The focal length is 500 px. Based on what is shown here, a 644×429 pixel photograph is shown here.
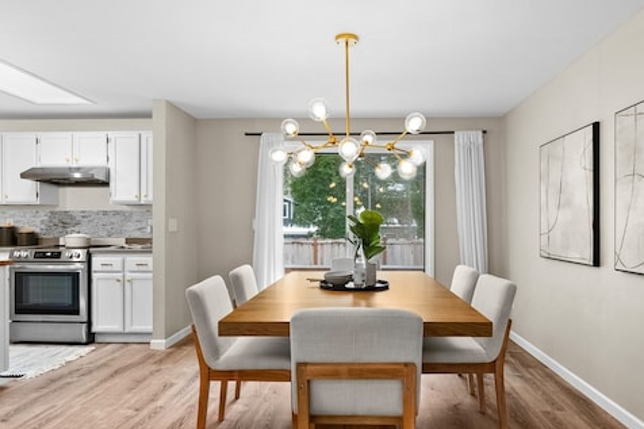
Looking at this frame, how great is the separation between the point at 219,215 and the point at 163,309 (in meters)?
1.32

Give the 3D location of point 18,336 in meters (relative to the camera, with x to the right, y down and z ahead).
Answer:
(-3.01, 1.22, 5.07)

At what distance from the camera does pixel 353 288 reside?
9.84 ft

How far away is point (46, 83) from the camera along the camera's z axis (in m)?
4.50

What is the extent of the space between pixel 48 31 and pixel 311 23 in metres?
1.69

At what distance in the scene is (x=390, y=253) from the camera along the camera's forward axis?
18.8ft

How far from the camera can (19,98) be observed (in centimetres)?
494

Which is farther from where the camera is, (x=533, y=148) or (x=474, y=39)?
(x=533, y=148)

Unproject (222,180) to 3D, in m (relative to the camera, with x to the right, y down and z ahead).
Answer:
(-1.11, -0.38, 5.69)

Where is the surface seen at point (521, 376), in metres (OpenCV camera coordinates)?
(1.55, 1.26, 3.75)

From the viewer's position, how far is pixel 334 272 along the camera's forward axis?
3.20 meters

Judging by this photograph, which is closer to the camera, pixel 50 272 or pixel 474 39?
pixel 474 39

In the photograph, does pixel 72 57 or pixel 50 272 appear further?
pixel 50 272

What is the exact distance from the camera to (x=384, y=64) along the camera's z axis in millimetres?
3767

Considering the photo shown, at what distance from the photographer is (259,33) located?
3.22 metres

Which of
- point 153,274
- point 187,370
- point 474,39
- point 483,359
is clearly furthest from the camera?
point 153,274

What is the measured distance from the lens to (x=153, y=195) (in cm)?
487

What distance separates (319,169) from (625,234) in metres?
3.48

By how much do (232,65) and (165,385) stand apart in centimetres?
244

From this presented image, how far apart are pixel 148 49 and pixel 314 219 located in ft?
9.00

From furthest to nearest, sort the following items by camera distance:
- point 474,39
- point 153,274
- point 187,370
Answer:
point 153,274, point 187,370, point 474,39

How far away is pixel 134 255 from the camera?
4.99 meters

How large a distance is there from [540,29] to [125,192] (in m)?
4.18
